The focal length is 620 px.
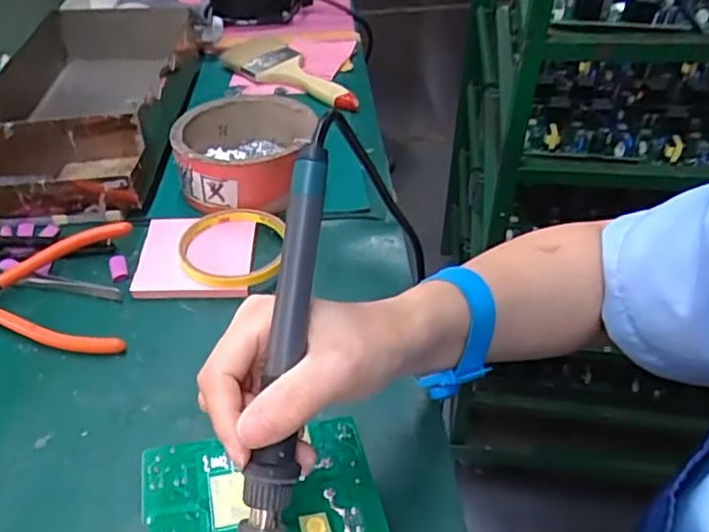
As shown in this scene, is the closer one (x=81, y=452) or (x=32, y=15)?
(x=81, y=452)

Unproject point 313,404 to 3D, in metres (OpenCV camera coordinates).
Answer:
(-0.016, 0.051, 0.224)

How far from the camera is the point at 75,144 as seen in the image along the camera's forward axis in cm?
50.9

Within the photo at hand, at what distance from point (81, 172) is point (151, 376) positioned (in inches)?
8.44

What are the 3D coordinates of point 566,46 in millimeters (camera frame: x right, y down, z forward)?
(204, -212, 657)

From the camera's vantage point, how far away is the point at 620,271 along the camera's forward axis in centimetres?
35.5

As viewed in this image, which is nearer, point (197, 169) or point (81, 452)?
point (81, 452)

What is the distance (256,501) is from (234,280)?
22.8cm

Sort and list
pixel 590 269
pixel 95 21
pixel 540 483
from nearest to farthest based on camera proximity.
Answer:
pixel 590 269 < pixel 95 21 < pixel 540 483

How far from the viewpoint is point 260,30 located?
807mm

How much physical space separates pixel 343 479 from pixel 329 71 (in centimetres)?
55.5

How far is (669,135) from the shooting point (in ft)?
2.535

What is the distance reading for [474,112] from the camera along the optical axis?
1.307 metres

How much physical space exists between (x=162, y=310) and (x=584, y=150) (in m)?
0.551

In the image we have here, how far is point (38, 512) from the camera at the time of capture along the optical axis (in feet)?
1.010

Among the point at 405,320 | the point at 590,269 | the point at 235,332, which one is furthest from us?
the point at 590,269

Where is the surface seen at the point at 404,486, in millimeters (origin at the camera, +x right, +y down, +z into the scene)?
(26, 118, 329)

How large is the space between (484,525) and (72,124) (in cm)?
95.1

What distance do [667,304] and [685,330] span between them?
0.015m

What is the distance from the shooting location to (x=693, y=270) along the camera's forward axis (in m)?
0.317

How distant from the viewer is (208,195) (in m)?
0.498

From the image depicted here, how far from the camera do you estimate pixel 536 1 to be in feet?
2.429

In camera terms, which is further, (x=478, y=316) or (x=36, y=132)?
(x=36, y=132)
